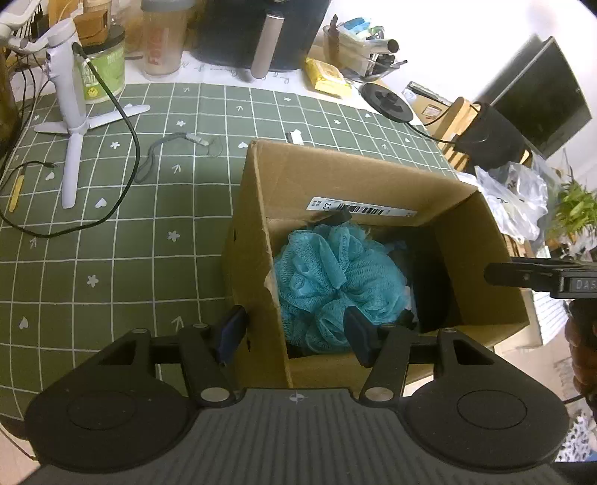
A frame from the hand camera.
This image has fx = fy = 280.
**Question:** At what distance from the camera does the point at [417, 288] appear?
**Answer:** about 31.5 cm

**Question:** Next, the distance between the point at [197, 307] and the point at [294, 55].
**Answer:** about 52.8 cm

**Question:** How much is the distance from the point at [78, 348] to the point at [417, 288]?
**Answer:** about 39.1 cm

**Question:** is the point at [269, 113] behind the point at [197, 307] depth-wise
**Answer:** yes

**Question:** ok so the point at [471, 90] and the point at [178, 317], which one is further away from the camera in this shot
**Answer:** the point at [471, 90]

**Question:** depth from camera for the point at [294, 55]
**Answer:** about 48.7 cm

